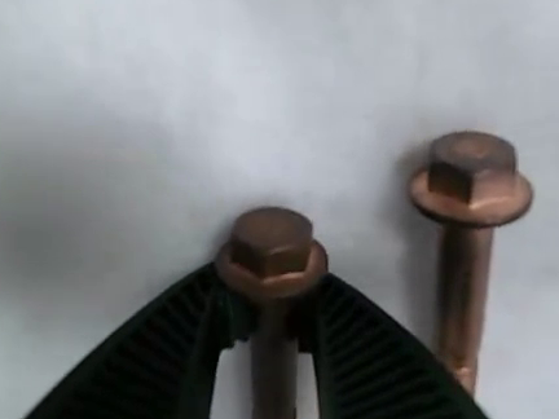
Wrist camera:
nearer to lens (the copper hex-head metal bolt at pixel (273, 248) / pixel (408, 326))	copper hex-head metal bolt at pixel (273, 248)
nearer to lens (pixel (507, 389) / pixel (157, 166))	pixel (157, 166)
point-to-point distance pixel (507, 389)–the copper hex-head metal bolt at pixel (273, 248) (cm)	8.4
depth of pixel (58, 179) (cm)	13.5
pixel (36, 34) depth estimate (cm)	12.1
Distance (pixel (228, 20), pixel (58, 179)) (cm)	5.4
